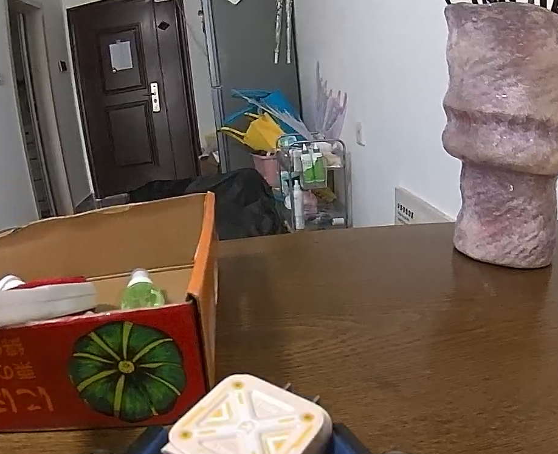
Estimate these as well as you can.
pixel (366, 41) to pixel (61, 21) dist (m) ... 3.7
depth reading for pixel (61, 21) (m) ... 3.9
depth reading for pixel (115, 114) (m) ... 4.4
